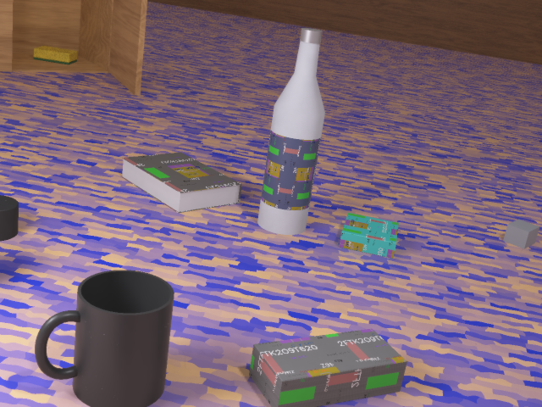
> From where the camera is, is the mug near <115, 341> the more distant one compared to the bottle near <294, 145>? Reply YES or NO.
NO
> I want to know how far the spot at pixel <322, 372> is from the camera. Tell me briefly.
Maybe 66.8 centimetres.
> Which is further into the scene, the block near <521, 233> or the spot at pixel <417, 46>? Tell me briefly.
The spot at pixel <417, 46>.
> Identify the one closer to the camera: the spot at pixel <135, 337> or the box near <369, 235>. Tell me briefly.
Closer: the spot at pixel <135, 337>
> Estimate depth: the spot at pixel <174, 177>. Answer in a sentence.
That's 114.4 centimetres.
